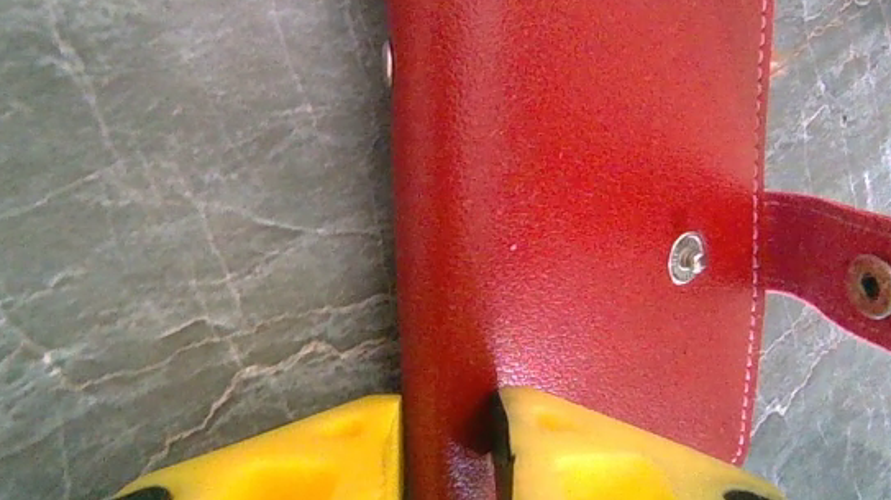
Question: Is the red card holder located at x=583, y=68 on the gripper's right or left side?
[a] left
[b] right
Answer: b

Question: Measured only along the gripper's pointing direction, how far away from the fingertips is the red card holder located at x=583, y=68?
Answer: 0.7 in

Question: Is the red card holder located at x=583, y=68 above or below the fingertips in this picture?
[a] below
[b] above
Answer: b

